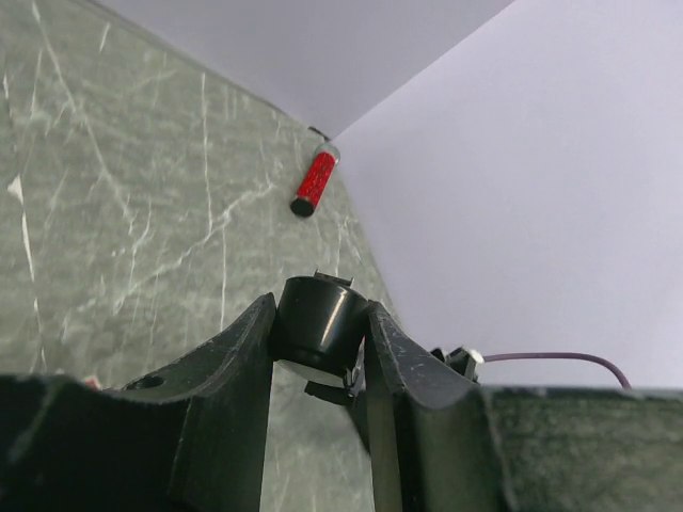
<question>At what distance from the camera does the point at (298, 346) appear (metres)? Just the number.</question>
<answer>0.114</answer>
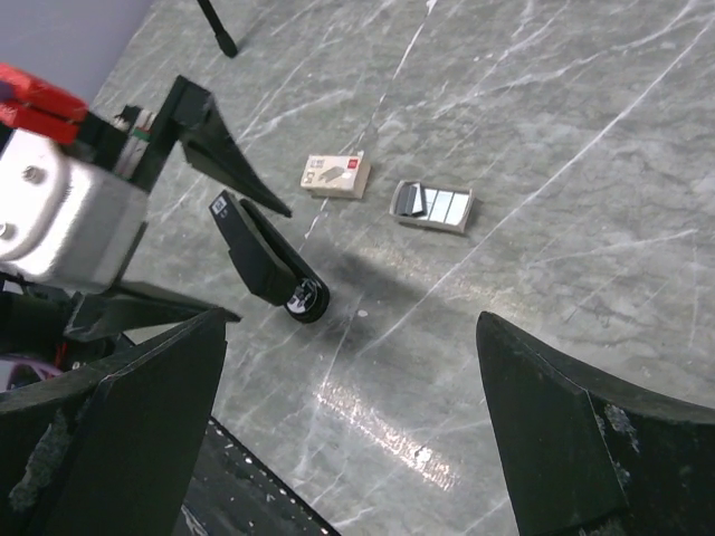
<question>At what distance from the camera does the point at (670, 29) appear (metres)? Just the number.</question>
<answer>0.293</answer>
